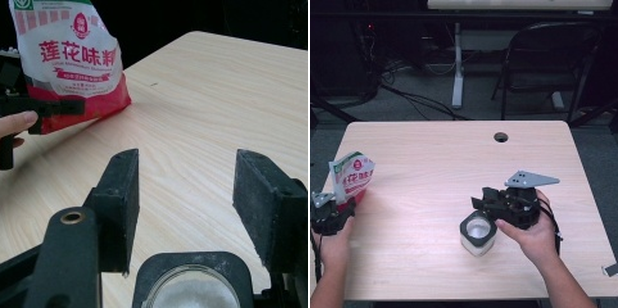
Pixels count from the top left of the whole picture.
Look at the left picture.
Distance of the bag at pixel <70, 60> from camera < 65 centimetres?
yes
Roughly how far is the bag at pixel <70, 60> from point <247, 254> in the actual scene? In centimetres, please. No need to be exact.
Roughly 31 centimetres.
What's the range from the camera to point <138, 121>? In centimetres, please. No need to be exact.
Maybe 45 centimetres.
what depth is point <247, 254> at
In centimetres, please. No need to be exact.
That's 26 centimetres.
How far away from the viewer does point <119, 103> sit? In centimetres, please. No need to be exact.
46 centimetres, roughly.
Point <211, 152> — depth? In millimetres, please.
Close to 363 millimetres.
